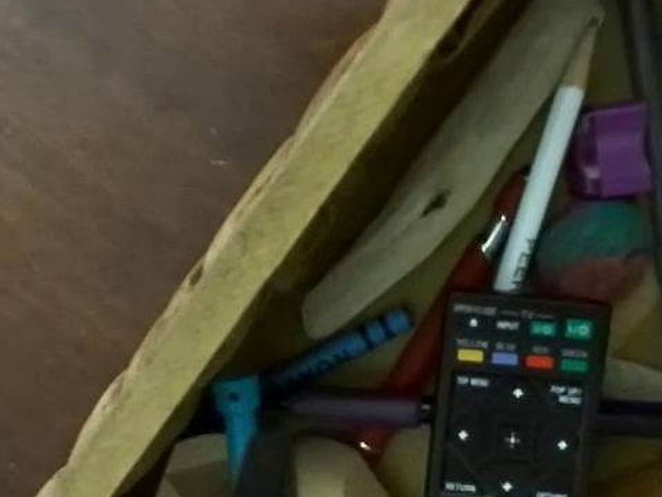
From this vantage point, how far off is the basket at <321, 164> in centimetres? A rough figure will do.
About 20 centimeters
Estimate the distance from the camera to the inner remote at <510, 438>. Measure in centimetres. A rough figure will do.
About 28 centimeters
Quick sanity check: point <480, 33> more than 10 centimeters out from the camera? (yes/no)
Yes
